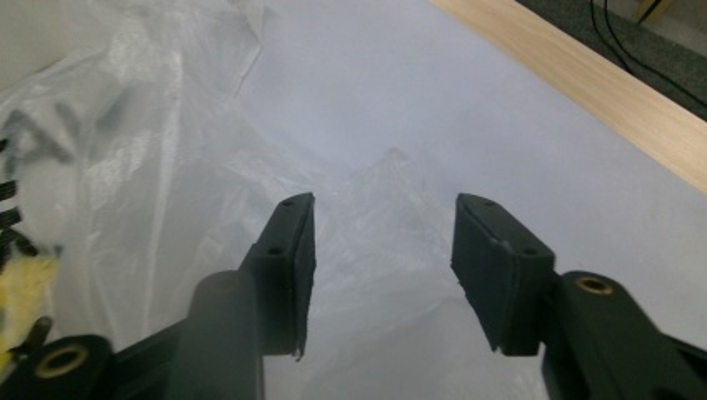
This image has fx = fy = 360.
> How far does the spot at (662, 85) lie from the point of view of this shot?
From the lens, the spot at (662, 85) is about 102.3cm away.
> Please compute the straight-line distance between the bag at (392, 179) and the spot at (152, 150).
The bag at (392, 179) and the spot at (152, 150) are 15.3cm apart.
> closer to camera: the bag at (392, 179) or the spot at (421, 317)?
Of the bag at (392, 179) and the spot at (421, 317), the one in front from the camera's view is the spot at (421, 317).
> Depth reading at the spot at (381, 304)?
The picture puts the spot at (381, 304) at a depth of 19.0cm.
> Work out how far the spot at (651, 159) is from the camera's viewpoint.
The spot at (651, 159) appears at a camera distance of 21.5cm.
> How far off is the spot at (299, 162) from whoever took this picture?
From the viewpoint of this photo, the spot at (299, 162) is 22.5cm away.
